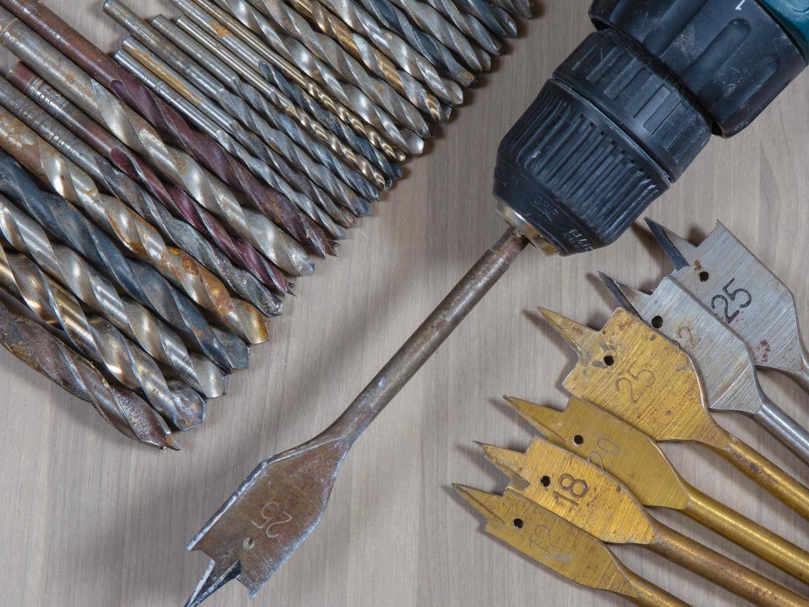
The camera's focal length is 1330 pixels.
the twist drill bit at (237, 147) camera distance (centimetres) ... 36.0
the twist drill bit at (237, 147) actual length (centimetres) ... 7.9
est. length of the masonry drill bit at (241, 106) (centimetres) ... 9.1
